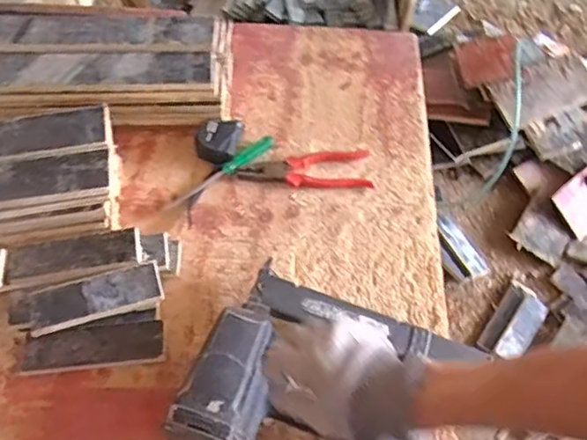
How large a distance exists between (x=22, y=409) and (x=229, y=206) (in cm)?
35.1

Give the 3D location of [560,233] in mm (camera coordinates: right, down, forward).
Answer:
(706, 36, 1539)

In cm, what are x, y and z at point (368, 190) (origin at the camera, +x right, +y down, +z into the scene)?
(10.6, -4.2, 82.2)

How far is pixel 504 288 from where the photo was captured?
145.1cm

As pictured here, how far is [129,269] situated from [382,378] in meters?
0.367

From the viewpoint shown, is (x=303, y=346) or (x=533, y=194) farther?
(x=533, y=194)

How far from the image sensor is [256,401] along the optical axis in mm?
616

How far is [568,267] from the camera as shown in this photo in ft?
4.918

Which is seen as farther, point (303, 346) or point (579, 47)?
point (579, 47)

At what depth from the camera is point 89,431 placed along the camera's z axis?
64.8 cm

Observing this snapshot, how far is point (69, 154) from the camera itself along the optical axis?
70.9cm

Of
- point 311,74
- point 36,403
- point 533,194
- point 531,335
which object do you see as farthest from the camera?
point 533,194

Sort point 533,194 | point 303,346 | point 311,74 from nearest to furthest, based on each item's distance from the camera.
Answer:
point 303,346, point 311,74, point 533,194

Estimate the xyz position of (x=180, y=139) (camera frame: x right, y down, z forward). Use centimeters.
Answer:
(-16.7, -11.9, 85.9)

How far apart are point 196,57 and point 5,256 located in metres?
0.357

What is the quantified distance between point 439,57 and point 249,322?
1152 mm

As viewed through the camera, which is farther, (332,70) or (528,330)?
(528,330)

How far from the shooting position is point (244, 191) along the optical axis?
0.814 m

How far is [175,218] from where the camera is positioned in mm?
789

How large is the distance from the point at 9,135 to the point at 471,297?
111.9 cm

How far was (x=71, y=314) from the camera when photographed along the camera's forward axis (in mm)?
687

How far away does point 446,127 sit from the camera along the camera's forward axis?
5.200ft

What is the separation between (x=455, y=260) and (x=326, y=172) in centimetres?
73.7
